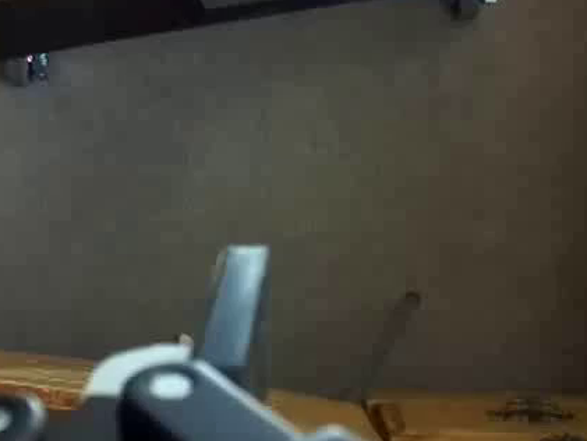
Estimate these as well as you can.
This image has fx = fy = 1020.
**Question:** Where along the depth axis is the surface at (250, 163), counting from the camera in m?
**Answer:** 1.35 metres

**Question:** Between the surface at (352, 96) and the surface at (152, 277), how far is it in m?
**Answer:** 0.35 metres

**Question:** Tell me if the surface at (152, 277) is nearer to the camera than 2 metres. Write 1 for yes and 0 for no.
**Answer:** 1

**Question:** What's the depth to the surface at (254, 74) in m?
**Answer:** 1.33 metres

